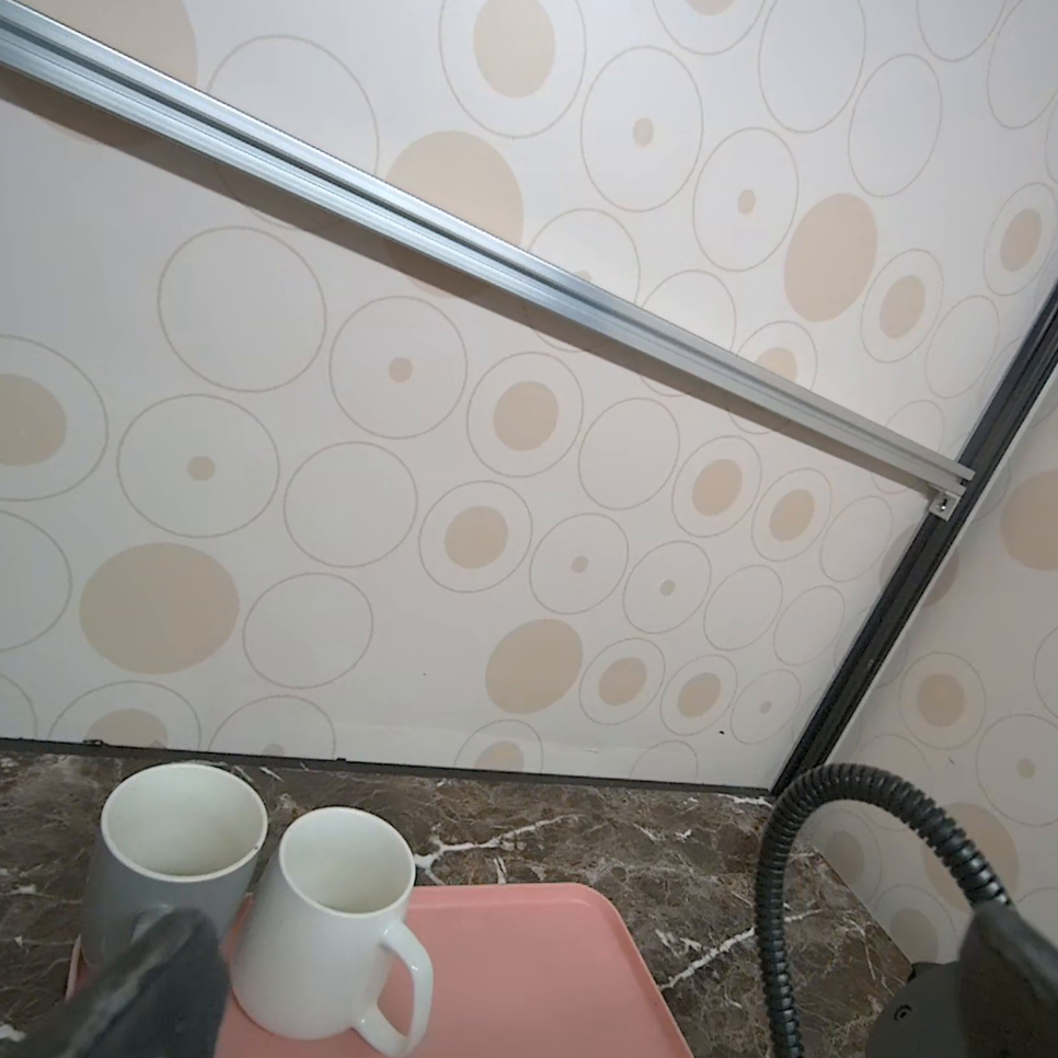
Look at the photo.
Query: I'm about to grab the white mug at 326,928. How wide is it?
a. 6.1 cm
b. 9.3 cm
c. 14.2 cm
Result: b
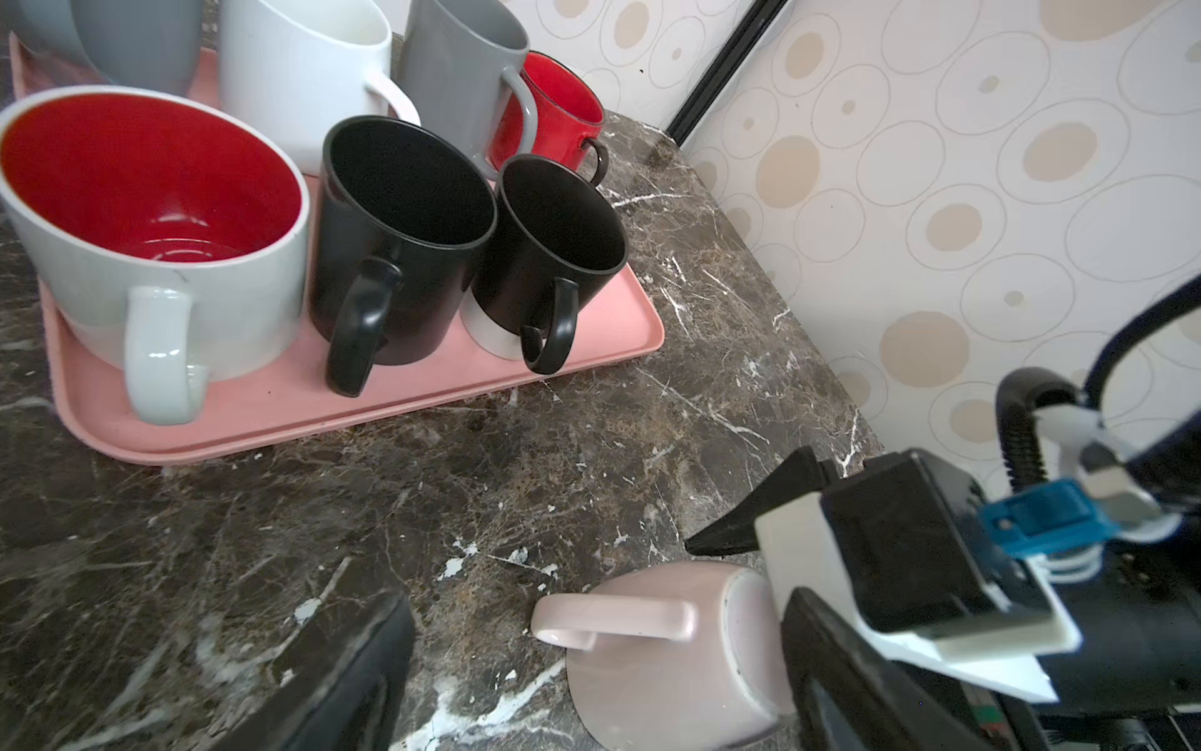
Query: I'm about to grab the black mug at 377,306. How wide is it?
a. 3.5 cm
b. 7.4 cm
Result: b
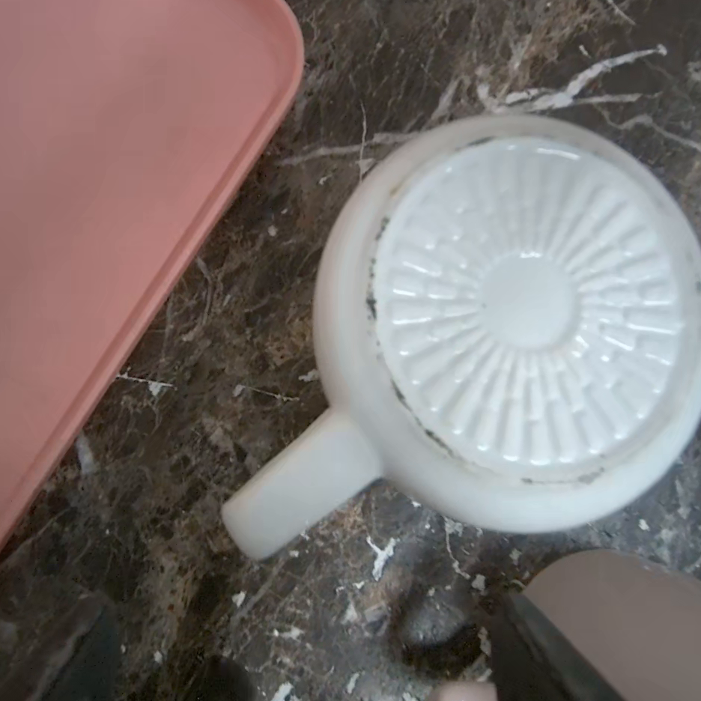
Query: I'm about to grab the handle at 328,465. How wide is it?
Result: 1.5 cm.
